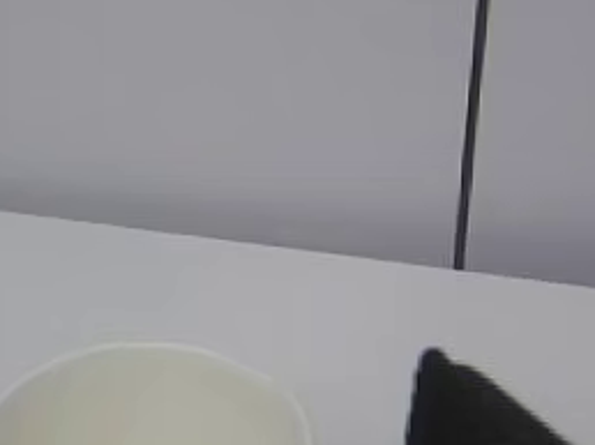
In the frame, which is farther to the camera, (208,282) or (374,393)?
(208,282)

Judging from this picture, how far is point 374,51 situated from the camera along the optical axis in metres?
0.43

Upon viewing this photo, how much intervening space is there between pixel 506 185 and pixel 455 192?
0.02 meters

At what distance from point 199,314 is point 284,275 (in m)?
0.04

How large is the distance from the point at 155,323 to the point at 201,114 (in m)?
0.09

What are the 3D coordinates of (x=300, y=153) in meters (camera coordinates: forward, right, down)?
(0.455, 0.001, -0.028)

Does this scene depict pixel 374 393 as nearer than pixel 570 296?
Yes

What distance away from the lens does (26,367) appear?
1.285 ft

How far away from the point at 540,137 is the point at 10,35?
211 millimetres

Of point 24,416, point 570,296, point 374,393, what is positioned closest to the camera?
point 24,416

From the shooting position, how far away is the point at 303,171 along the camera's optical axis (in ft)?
1.51

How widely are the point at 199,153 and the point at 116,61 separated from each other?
2.01 inches

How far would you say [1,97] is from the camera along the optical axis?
18.48 inches

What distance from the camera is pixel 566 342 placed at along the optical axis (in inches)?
16.11

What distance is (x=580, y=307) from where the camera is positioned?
42.6cm

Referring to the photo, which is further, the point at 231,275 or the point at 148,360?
the point at 231,275

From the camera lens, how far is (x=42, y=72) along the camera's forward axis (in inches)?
18.08

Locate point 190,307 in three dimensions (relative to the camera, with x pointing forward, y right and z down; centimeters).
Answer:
(42.2, -4.0, 3.2)

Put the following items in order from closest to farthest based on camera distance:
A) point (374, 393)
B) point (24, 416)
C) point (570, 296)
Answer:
point (24, 416)
point (374, 393)
point (570, 296)

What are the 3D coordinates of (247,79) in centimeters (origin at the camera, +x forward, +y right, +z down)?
(44.4, -1.9, -5.6)

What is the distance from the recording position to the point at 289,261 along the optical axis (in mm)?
449

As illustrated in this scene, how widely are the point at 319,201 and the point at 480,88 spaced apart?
0.08m

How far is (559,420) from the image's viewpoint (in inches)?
14.76
